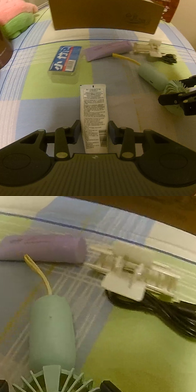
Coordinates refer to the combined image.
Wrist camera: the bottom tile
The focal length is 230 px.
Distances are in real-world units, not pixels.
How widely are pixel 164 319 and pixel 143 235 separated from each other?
0.115 meters

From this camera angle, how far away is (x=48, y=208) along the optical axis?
0.316m

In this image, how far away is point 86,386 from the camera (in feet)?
0.397

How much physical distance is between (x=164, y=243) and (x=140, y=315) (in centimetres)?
10.8

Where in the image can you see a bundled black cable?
(175, 315)

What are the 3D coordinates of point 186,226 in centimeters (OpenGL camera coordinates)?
(11.2, 8.5, -27.5)

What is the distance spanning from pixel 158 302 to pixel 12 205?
0.260 meters

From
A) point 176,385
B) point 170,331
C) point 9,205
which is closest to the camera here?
point 176,385

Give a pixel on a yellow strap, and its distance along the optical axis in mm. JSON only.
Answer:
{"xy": [39, 272], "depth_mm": 234}

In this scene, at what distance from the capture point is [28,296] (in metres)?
0.222

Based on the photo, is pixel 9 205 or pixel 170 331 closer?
pixel 170 331

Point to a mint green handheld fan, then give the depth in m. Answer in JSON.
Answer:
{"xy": [53, 362], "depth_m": 0.132}

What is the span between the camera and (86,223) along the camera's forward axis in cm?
29.0

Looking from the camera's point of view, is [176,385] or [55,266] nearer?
[176,385]

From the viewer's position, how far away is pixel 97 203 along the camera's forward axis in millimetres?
317

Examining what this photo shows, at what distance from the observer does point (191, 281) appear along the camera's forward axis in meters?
0.236

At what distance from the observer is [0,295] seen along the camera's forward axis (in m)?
0.223

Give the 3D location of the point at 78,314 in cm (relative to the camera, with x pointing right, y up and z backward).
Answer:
(-1.7, -1.9, -21.0)

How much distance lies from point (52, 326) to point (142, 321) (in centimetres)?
8.9

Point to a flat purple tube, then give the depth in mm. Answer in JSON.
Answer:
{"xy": [42, 248], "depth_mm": 242}

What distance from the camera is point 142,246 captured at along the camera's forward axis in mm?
264
